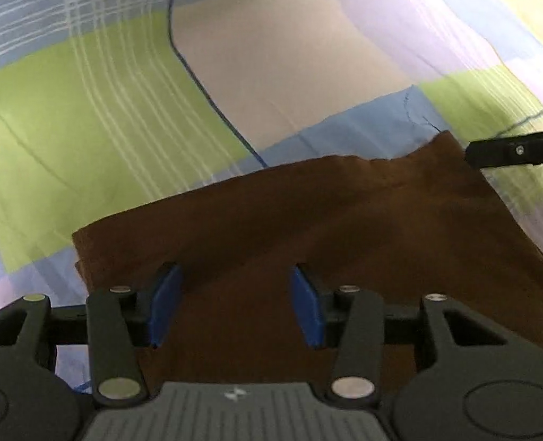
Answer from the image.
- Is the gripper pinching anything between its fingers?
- No, its fingers are apart over the brown cloth and aren't pinching anything.
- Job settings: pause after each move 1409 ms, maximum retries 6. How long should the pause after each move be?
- 1409 ms
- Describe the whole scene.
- A plain dark brown cloth lies on a checked fabric in green, blue, lilac and pale beige. Dark gripper parts with two blue tips reach in from the bottom. A dark, narrow object pokes in from the right edge.
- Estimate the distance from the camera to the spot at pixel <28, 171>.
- 17.5 cm.
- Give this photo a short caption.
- Brown cloth on checked fabric
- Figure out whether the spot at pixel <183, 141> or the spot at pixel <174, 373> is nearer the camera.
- The spot at pixel <174, 373>.
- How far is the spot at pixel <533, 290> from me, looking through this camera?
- 19.4 cm.
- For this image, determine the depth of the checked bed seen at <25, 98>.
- 18.7 cm.
